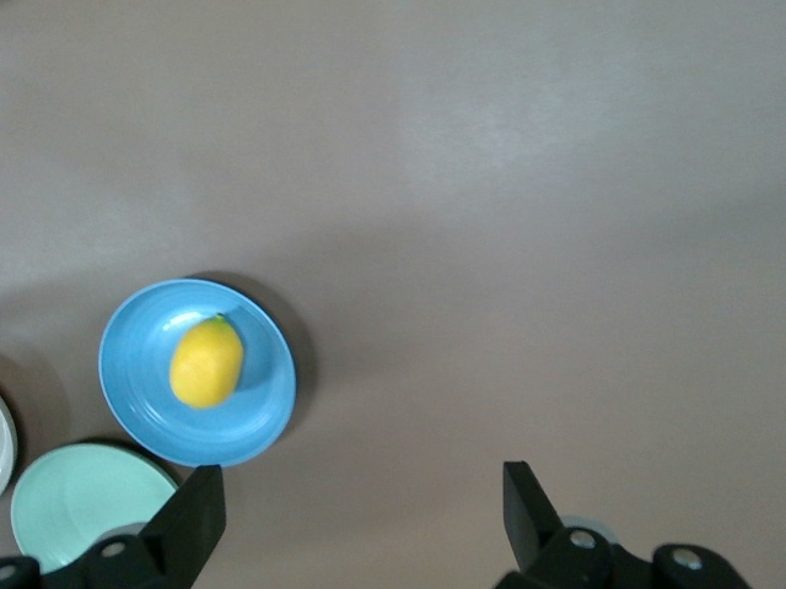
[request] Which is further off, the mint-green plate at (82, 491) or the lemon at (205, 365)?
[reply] mint-green plate
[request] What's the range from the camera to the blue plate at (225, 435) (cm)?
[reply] 49.1
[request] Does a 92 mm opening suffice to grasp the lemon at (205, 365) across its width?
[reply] yes
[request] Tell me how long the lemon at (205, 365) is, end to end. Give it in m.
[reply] 0.087
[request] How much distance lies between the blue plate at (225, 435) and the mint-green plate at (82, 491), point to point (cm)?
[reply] 18.7
